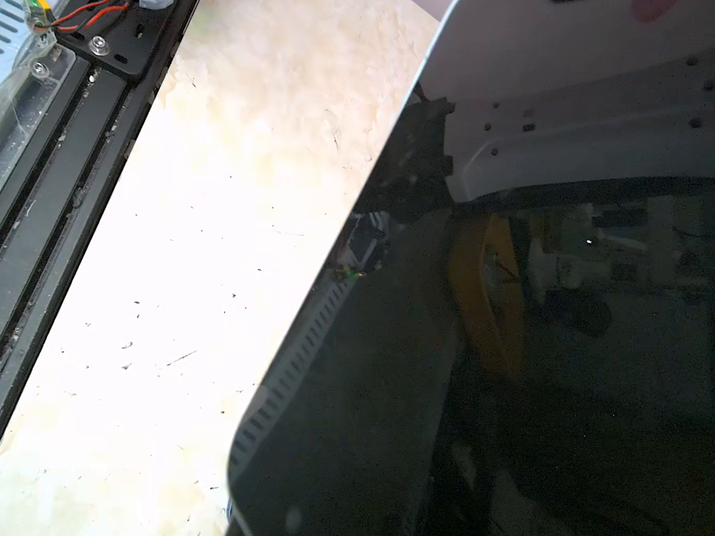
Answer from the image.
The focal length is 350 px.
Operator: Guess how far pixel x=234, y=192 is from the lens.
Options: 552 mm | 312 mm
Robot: 312 mm
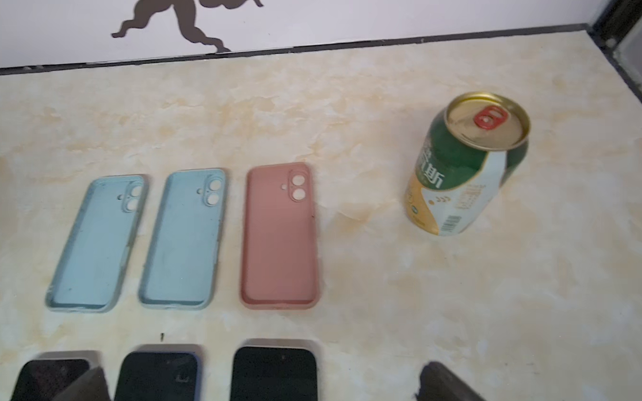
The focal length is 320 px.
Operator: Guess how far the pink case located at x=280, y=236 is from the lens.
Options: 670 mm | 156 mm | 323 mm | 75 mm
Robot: 323 mm
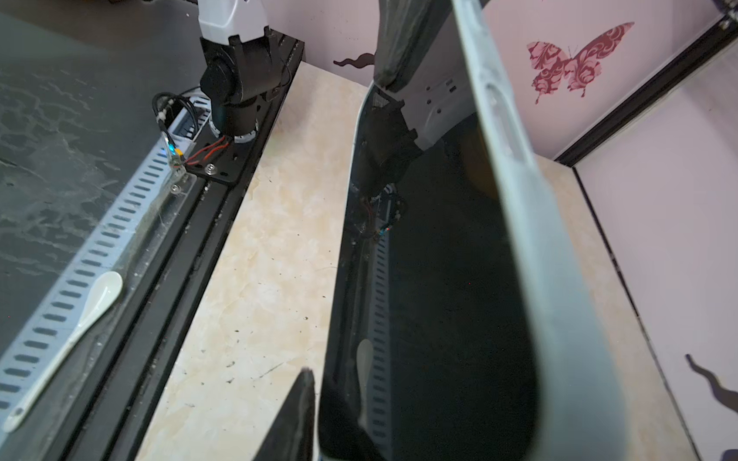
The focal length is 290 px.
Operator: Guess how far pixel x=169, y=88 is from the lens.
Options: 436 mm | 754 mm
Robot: 436 mm
